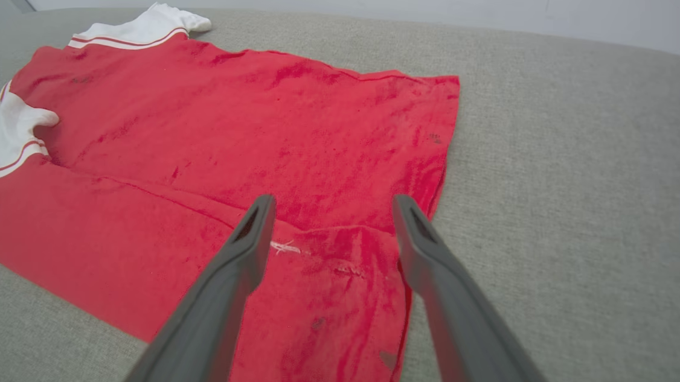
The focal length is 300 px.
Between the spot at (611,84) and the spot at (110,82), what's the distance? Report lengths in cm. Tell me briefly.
Straight line: 46 cm.

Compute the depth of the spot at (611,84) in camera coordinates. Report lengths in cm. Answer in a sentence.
The depth is 25 cm.

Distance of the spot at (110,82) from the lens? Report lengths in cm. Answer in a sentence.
It's about 28 cm away.

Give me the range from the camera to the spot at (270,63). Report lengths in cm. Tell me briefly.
Somewhere near 26 cm.

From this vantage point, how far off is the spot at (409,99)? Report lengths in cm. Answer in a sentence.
It's 23 cm away.

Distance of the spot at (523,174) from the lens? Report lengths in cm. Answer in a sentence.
The spot at (523,174) sits about 20 cm away.

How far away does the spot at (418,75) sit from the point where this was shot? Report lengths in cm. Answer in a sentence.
The depth is 26 cm.

